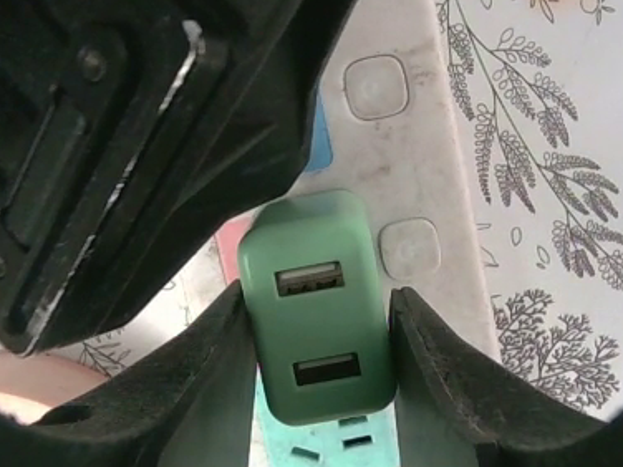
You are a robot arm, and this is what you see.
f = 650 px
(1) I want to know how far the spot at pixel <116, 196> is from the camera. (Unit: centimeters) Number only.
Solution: 7.5
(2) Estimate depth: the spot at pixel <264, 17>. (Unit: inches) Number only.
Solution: 2.6
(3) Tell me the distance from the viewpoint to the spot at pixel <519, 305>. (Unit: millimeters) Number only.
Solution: 199
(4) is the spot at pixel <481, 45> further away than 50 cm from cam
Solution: nope
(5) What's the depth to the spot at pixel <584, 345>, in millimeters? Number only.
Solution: 201
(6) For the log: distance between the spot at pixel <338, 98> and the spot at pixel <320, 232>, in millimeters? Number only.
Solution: 49
